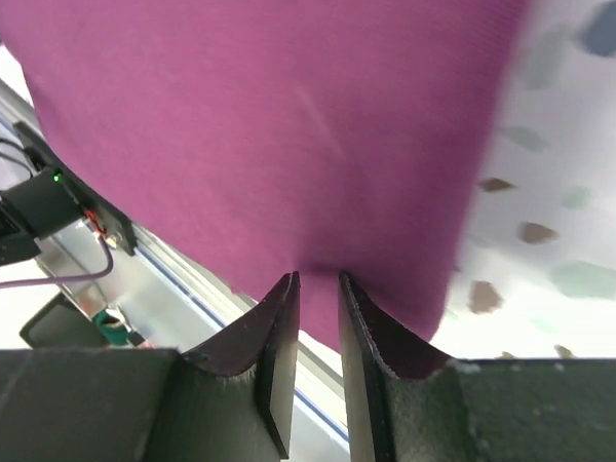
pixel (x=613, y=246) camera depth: 0.11 m.
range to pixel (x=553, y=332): 0.15 m.
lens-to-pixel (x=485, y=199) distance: 0.13 m.
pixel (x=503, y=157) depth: 0.12 m.
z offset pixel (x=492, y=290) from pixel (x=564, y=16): 0.06 m.
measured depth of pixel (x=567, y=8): 0.09 m.
